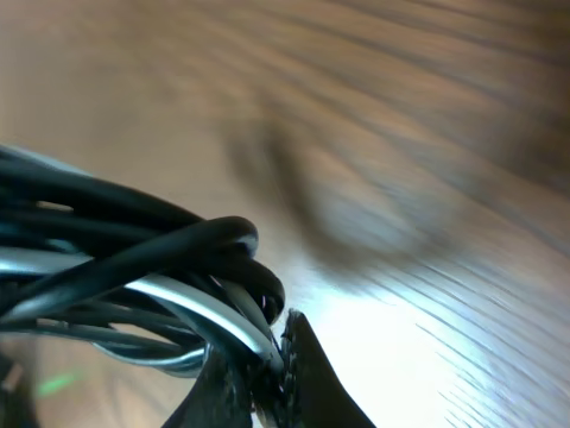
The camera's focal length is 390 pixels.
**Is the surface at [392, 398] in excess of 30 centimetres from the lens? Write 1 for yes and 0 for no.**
0

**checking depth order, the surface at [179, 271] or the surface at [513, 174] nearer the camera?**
The surface at [179, 271]

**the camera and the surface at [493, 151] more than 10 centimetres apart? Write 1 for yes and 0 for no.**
1

